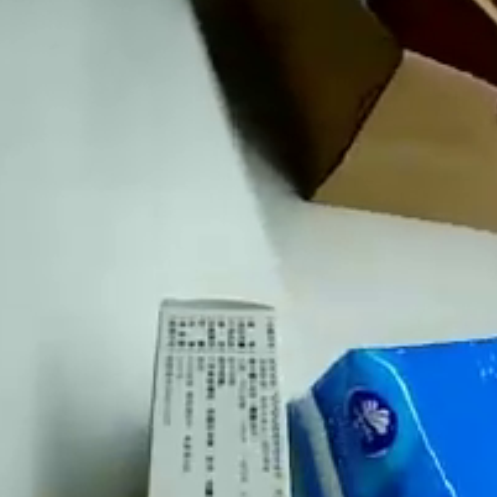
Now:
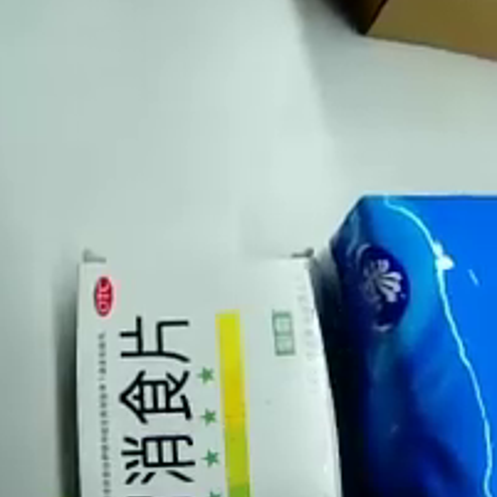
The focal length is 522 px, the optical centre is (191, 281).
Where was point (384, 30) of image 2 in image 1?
[328, 197]
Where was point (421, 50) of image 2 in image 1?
[355, 213]
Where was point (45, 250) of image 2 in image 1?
[34, 399]
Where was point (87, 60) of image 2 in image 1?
[63, 213]
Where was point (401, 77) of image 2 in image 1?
[340, 239]
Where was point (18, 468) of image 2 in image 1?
out of view
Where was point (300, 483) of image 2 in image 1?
out of view
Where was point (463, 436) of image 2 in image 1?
out of view
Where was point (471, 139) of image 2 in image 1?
[401, 292]
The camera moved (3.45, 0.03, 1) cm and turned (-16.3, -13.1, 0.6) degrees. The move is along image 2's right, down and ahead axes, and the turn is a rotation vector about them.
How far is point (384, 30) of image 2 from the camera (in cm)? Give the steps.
Match in image 1: (328, 197)
Lens distortion: too large to triangulate
Estimated depth ≈ 19.6 cm
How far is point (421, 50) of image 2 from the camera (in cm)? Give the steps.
Match in image 1: (355, 213)
Lens distortion: too large to triangulate
Estimated depth ≈ 20.4 cm
